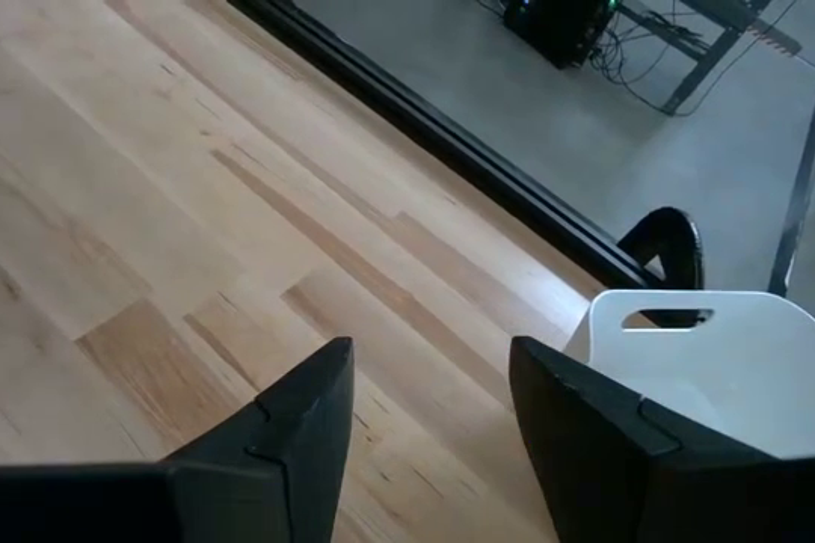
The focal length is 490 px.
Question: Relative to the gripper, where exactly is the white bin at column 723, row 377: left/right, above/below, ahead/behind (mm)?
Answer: right by 190mm, down by 109mm, forward by 159mm

